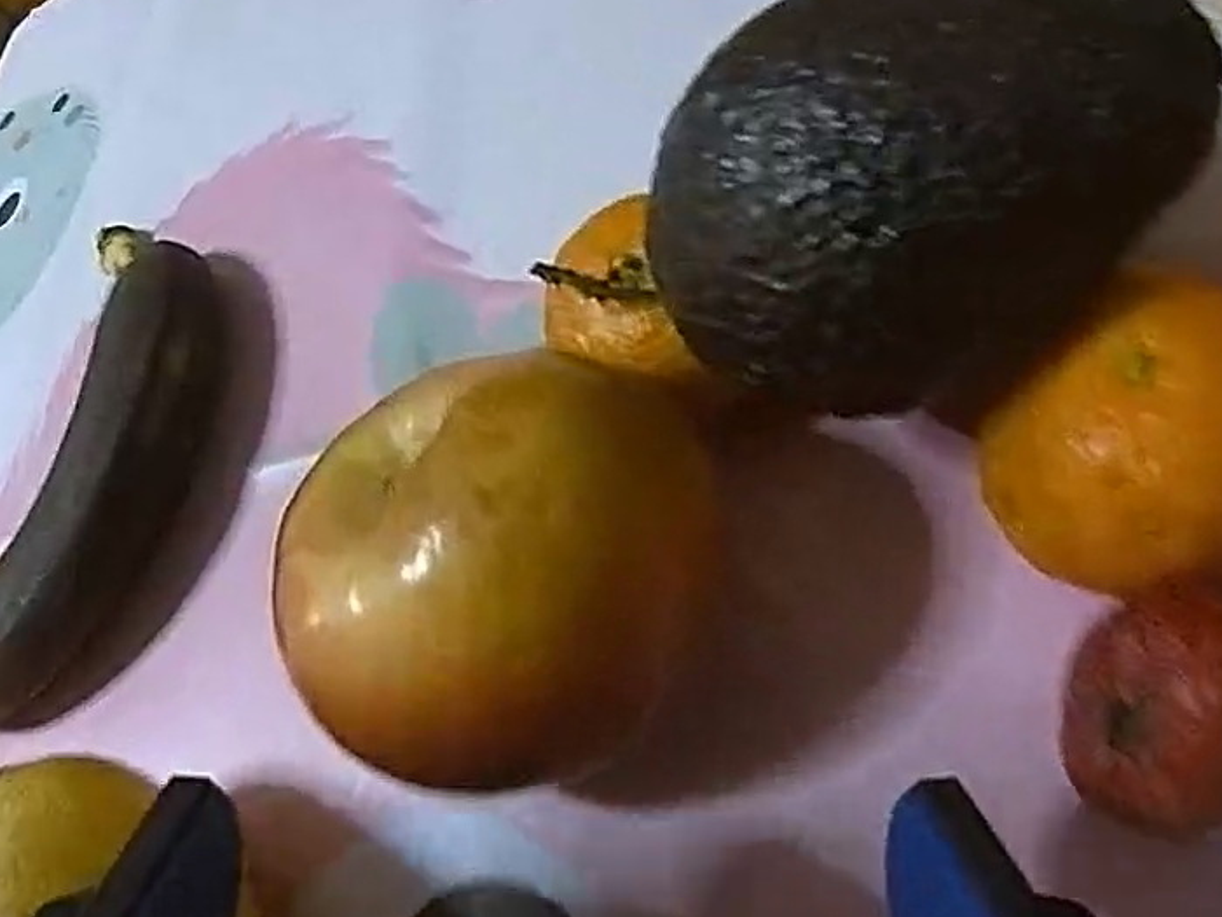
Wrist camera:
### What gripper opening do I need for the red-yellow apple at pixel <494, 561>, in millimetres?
59 mm

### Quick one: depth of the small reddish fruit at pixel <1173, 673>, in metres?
0.114 m

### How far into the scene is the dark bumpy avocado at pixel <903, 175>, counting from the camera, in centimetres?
11.2 cm

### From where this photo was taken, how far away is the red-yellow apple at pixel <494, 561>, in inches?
4.9 in

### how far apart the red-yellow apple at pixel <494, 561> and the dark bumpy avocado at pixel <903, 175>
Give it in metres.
0.065 m

